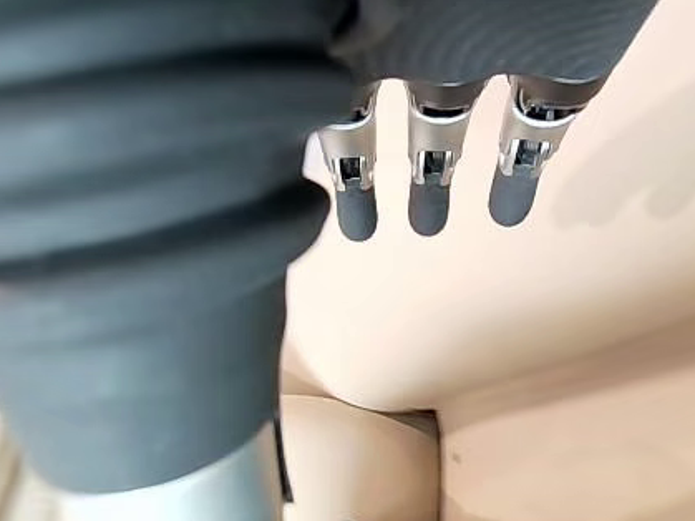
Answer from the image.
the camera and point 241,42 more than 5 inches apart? nope
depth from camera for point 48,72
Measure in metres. 0.045 metres
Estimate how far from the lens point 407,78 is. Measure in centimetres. 8.1 centimetres
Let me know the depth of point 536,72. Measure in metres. 0.082 metres
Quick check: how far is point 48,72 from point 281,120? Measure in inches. 0.9 inches
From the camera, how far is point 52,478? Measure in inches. 2.7 inches
